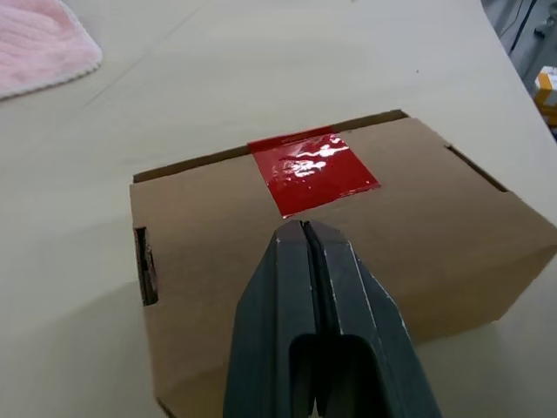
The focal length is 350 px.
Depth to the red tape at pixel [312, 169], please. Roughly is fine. Around 139 mm
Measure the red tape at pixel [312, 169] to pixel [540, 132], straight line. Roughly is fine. Around 229 mm
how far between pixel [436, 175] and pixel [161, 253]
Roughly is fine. Around 104 mm
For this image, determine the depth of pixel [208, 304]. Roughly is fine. Around 97 mm
